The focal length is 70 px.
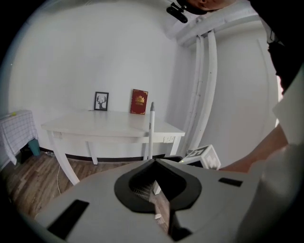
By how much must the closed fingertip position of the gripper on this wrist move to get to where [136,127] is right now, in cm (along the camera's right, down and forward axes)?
(-9.5, -2.5, 26.1)

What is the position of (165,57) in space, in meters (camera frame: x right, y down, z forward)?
(0.167, -0.865, 0.761)

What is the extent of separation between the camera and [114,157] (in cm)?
86.1

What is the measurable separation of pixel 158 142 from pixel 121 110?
0.604m

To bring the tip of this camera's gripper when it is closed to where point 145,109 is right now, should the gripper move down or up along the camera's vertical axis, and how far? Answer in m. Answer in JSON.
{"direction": "up", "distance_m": 0.210}

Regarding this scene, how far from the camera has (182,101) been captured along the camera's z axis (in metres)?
1.042

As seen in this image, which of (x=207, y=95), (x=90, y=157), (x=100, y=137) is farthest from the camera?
(x=90, y=157)

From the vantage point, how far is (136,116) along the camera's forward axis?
65.8cm

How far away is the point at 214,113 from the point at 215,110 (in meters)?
0.037

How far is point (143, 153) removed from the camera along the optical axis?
3.321ft

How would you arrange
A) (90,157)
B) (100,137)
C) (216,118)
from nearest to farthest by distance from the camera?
1. (100,137)
2. (216,118)
3. (90,157)

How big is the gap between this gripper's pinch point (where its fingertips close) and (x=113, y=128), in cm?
27.0

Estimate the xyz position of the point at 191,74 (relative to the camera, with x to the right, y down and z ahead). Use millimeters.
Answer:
(617, -760, 944)

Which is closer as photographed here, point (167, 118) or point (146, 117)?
point (146, 117)

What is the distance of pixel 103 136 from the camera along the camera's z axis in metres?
0.267

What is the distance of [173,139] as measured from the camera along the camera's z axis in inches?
16.39

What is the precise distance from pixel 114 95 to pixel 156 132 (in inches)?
26.25

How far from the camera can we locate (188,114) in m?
0.771

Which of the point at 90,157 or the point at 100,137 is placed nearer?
the point at 100,137

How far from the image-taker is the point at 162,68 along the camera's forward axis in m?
0.800

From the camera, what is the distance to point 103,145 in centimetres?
77.0

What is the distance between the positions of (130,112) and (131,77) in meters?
0.398

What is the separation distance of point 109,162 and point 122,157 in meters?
0.209

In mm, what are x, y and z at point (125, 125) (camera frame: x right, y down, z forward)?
(-148, 19, 367)

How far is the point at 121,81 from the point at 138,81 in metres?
0.186

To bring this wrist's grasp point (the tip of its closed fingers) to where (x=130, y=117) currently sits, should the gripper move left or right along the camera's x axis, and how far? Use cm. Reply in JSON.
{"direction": "left", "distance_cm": 20.2}

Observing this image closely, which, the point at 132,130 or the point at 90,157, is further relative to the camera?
the point at 90,157
